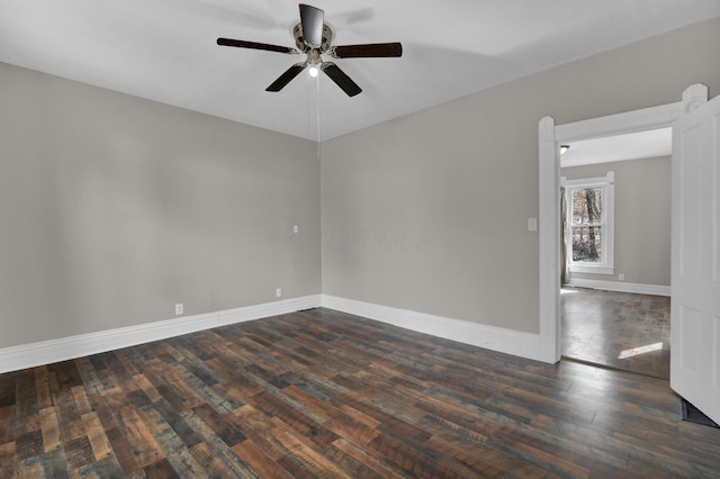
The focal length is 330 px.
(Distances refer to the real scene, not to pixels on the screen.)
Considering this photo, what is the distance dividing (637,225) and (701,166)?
5.50 metres

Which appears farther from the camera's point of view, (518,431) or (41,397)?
(41,397)

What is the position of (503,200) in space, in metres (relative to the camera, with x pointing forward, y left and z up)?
(3.41, -1.47, 0.40)

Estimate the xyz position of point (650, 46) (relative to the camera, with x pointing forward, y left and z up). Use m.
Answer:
(2.58, -2.26, 1.50)

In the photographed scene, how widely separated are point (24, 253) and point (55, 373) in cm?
114

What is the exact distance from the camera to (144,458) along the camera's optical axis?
1814 mm

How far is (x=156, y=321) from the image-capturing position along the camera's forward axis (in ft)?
12.5

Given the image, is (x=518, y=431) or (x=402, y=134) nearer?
(x=518, y=431)

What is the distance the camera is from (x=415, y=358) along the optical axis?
324 cm

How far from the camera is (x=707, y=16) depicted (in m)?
2.32

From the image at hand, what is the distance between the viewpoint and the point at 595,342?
11.9ft

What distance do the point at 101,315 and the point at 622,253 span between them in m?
8.75

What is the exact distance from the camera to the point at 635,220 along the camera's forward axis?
21.9 feet

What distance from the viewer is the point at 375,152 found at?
15.2ft

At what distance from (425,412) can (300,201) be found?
369cm

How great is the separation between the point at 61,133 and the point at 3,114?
0.39 m

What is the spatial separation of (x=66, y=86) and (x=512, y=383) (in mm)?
4915

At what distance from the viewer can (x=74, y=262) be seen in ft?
10.8

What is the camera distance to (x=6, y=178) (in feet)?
9.75

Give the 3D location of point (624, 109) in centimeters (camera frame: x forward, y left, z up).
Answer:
(271, -216, 106)

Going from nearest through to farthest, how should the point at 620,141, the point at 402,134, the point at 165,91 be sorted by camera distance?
the point at 165,91
the point at 402,134
the point at 620,141

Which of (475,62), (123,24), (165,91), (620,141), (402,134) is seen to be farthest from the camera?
(620,141)

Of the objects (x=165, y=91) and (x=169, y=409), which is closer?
(x=169, y=409)
